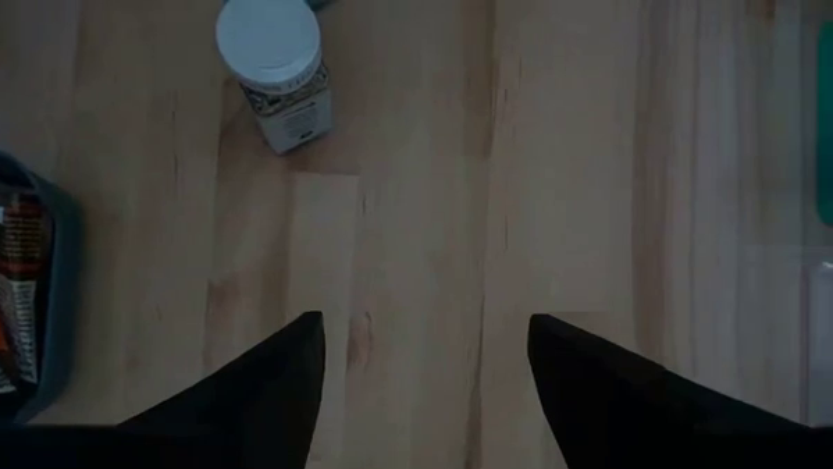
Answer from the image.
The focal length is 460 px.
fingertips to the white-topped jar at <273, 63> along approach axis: 11.7 cm
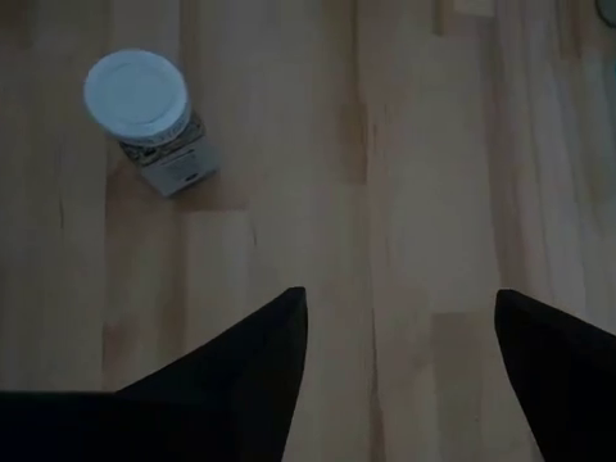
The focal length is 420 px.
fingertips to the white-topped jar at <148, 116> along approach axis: 10.6 cm
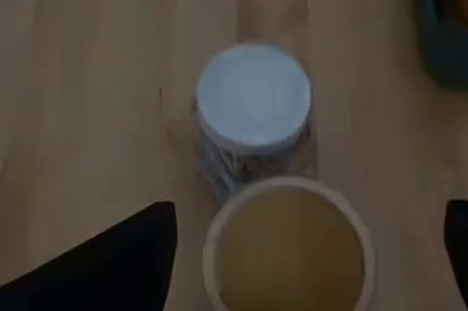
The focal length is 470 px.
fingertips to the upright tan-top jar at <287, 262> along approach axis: 3.8 cm
